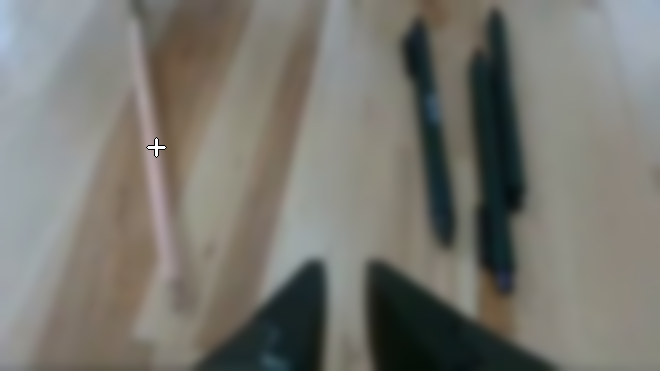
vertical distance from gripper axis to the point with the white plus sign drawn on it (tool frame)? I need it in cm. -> up: 1.0
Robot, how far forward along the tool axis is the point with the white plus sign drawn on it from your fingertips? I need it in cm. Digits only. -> 10.6
